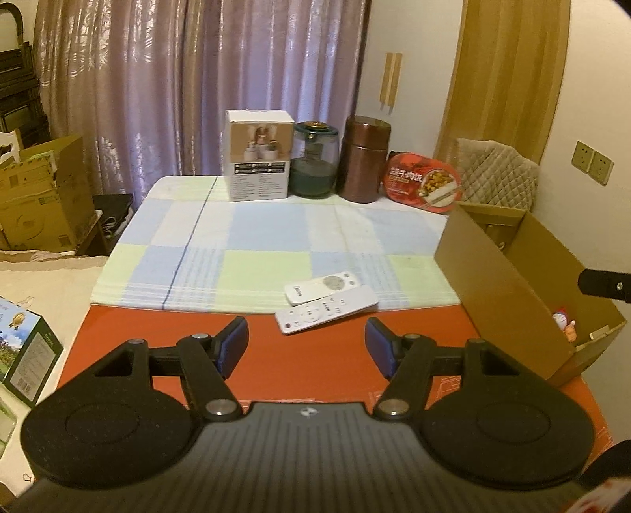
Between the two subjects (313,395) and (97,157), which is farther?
(97,157)

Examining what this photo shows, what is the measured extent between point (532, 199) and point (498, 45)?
540 mm

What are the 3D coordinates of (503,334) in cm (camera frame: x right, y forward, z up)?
(27.5, 33.9, -11.8)

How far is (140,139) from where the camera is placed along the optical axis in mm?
1318

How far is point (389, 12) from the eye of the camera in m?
0.896

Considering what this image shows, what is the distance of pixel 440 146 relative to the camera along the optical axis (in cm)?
74.4

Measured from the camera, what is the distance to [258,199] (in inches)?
25.21

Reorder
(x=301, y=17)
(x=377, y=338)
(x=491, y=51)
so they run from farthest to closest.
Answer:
(x=301, y=17) > (x=491, y=51) > (x=377, y=338)

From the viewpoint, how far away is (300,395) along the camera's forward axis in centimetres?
30.5

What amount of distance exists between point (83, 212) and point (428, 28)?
1.431 metres

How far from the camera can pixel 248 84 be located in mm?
1275

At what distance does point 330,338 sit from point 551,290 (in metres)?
0.451

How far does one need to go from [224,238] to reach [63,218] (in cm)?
78.5

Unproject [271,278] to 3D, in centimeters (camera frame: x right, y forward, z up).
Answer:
(-5.8, 45.6, -4.2)

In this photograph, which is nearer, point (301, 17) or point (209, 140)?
point (301, 17)

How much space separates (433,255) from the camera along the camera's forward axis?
55.2 centimetres

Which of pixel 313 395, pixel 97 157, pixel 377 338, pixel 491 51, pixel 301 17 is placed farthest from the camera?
pixel 97 157

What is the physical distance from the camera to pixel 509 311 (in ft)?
1.075

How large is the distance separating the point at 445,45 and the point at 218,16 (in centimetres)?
103.5

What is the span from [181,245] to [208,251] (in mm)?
56

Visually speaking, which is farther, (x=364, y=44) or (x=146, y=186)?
(x=146, y=186)

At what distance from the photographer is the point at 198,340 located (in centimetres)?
9.7

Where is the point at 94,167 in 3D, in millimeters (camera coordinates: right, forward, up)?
(-1247, 1334, 484)
